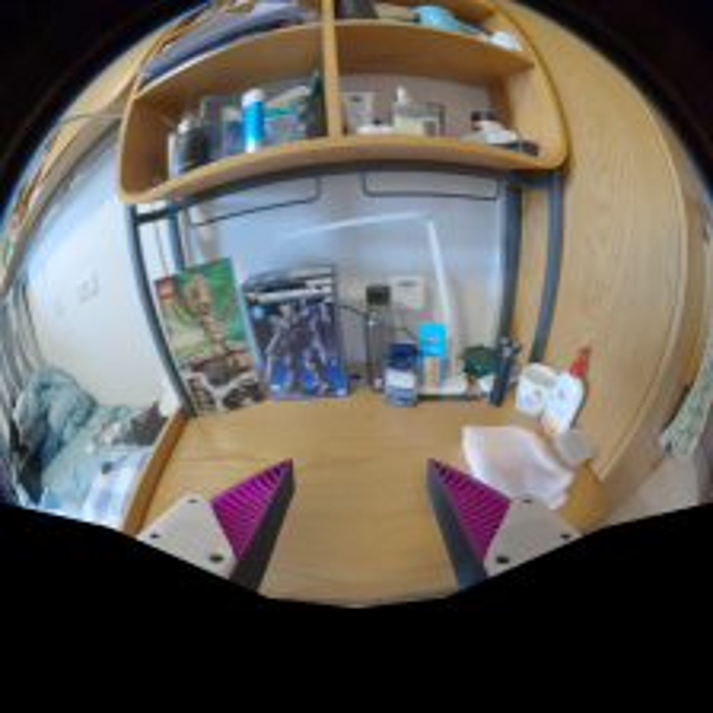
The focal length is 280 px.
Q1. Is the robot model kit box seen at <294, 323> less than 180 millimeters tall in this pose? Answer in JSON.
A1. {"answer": false}

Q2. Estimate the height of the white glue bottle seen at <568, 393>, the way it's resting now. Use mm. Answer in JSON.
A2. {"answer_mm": 174}

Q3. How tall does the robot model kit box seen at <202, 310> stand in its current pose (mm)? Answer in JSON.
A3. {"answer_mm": 347}

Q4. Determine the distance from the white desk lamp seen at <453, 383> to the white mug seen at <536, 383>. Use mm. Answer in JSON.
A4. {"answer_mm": 208}

